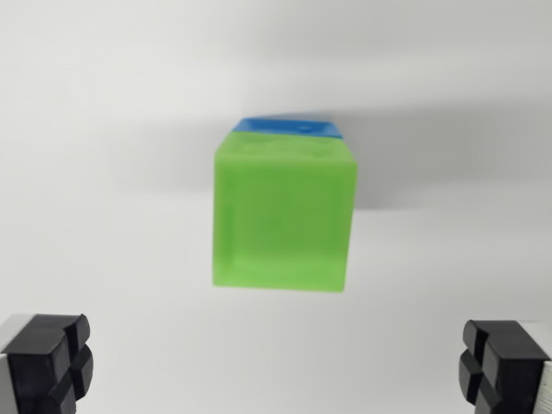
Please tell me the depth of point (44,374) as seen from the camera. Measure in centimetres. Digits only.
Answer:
9.1
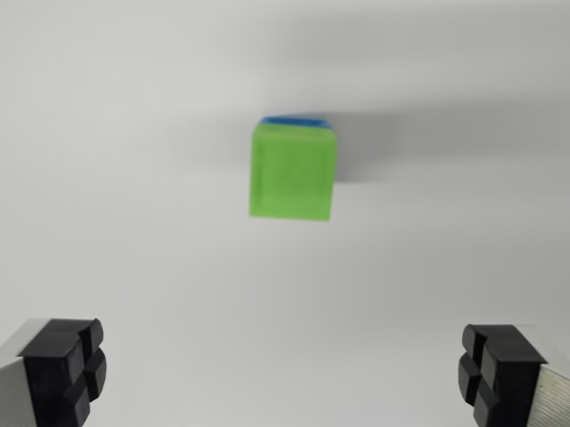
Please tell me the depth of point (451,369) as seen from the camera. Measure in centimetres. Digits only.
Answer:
45.2
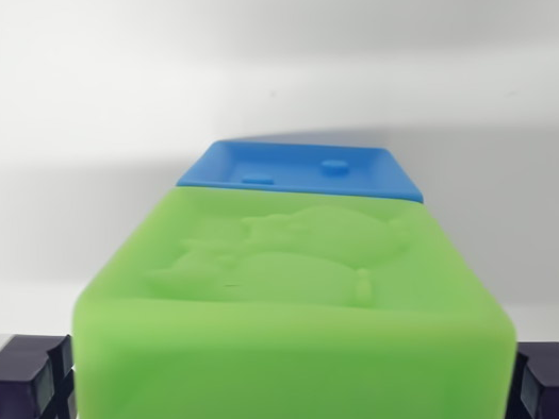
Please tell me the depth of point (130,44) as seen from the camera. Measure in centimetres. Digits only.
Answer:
15.8
